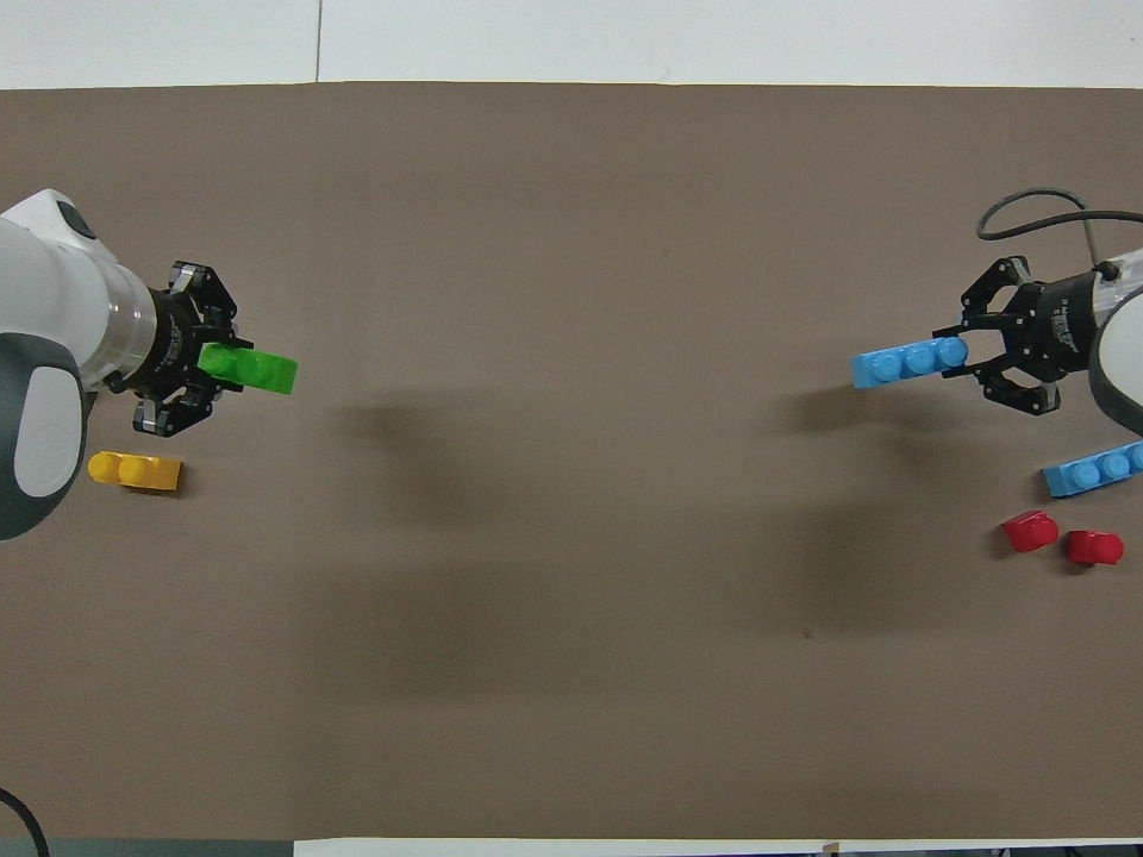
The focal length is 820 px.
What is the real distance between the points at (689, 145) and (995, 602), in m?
0.582
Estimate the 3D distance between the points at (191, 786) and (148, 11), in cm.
83.9
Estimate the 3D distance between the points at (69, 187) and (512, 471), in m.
0.579
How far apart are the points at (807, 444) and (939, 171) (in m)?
0.335
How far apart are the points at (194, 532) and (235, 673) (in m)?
0.150
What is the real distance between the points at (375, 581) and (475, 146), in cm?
47.8
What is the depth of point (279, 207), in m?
0.882
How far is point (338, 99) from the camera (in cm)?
89.3
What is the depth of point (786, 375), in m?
0.866
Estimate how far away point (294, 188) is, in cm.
88.4
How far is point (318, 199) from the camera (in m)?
0.883
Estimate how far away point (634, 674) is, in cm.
82.8
